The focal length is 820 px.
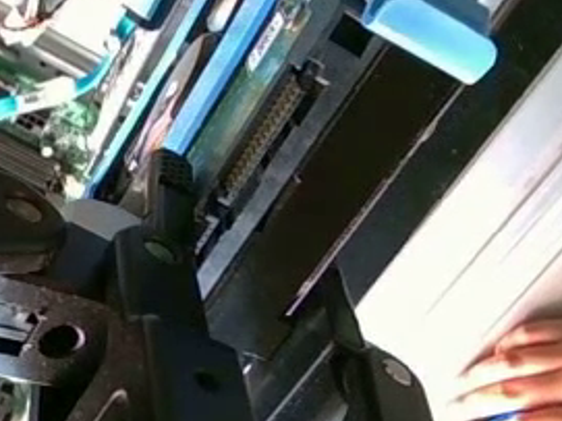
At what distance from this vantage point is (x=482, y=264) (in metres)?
0.495

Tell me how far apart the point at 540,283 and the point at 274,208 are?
40.0 centimetres

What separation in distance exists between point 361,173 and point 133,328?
0.178ft

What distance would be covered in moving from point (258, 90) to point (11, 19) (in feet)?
0.895

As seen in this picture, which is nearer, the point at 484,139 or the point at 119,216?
the point at 119,216

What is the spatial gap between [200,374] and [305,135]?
0.179ft

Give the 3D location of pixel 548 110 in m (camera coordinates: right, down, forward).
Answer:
(0.139, -0.051, 0.459)

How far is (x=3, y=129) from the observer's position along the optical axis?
0.402 meters

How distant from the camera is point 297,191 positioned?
137 mm

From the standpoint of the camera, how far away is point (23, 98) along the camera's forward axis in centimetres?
35.0

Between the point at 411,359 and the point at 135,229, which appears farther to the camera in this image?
the point at 411,359

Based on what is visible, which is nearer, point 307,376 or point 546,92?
point 307,376

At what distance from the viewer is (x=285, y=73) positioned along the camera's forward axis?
0.472ft

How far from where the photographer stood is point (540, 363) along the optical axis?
0.488 metres

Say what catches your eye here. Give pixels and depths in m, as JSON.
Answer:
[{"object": "disk", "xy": [249, 113], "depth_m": 0.151}]

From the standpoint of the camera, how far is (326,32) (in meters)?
0.135

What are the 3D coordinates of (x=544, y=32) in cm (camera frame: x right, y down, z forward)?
(7.5, -5.1, 25.3)

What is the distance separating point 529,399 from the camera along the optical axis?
48.3 cm
